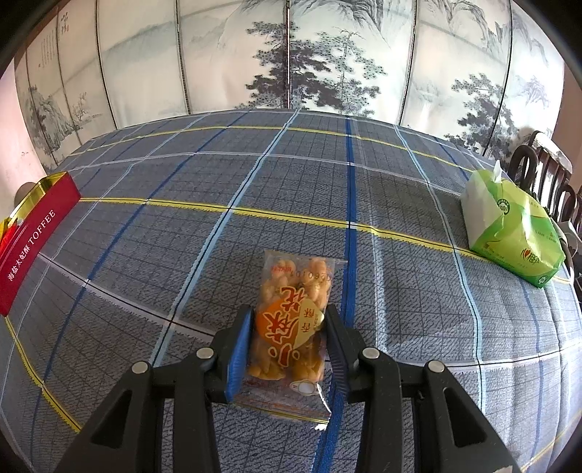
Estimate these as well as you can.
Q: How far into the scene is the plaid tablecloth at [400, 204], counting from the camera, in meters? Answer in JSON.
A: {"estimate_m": 0.199}
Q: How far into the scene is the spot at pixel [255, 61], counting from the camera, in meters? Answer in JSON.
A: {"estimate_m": 0.636}
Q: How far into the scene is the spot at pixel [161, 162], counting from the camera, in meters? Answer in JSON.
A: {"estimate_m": 0.264}
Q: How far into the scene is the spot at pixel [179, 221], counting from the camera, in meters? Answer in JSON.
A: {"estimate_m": 0.182}
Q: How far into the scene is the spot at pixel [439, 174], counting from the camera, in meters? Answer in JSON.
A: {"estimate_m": 0.253}
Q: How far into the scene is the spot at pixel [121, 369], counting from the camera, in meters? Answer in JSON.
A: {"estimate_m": 0.098}
